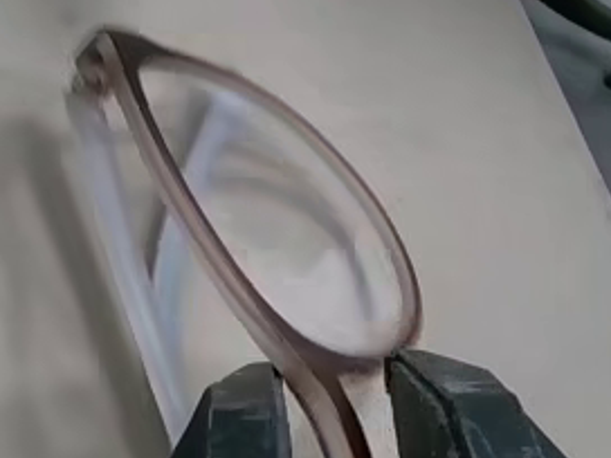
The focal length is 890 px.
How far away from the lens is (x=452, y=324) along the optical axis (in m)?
0.139

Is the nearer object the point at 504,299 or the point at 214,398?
the point at 214,398

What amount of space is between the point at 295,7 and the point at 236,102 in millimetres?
26

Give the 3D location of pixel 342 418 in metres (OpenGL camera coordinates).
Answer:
(0.004, -0.022, -0.104)

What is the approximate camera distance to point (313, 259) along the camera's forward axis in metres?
0.137

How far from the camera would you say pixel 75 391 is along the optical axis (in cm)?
11.2

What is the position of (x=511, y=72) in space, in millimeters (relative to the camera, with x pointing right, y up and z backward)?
(38, 29, -171)

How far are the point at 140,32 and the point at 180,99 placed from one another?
13 mm

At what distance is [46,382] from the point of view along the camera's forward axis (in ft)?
0.366

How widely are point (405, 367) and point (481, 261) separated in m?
0.055

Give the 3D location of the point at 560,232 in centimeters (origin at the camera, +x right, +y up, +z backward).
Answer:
(4.4, -0.1, -15.7)

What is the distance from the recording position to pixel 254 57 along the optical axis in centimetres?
14.9

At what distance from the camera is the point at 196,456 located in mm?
79

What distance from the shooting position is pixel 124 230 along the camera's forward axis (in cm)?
12.5

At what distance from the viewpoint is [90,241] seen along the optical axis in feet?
0.404

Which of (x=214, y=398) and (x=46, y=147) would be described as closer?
(x=214, y=398)

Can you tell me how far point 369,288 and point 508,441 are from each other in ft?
0.204

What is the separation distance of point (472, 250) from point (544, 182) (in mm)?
23

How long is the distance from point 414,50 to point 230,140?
0.142 feet

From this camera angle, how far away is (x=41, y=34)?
0.447ft

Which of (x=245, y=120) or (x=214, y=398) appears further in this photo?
(x=245, y=120)
